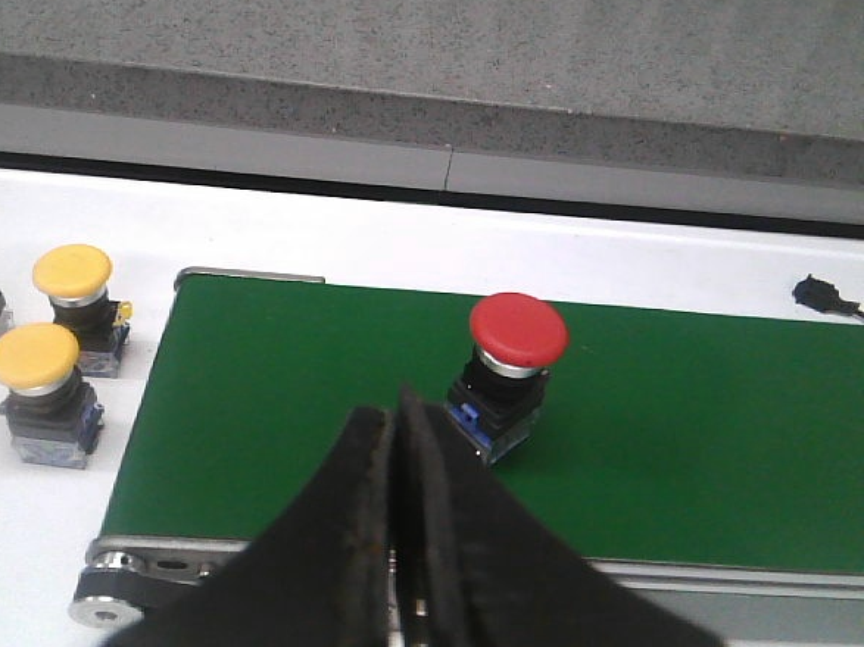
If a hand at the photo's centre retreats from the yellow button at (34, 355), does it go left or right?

right

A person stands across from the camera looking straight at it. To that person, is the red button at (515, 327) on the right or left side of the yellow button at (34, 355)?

left

